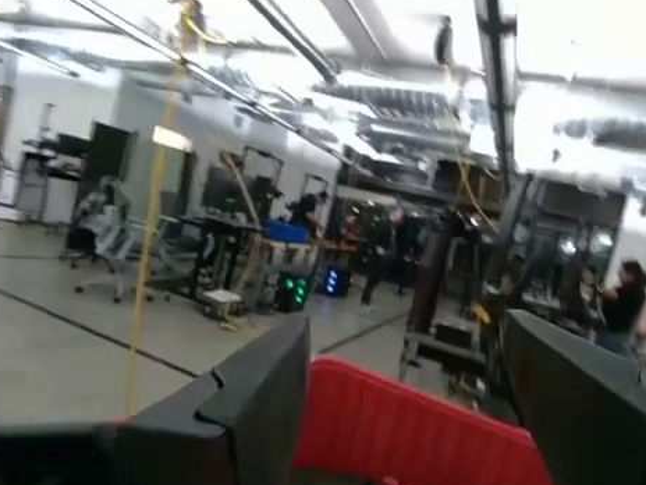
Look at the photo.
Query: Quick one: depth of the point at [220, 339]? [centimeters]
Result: 383.8 centimeters
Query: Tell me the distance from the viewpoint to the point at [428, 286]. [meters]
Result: 1.399 meters
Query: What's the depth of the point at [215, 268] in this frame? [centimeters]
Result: 492.1 centimeters
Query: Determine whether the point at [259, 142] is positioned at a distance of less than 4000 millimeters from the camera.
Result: no
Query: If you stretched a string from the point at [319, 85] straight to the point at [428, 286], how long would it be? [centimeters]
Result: 417.4 centimeters
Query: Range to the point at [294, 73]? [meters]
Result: 5.186 meters
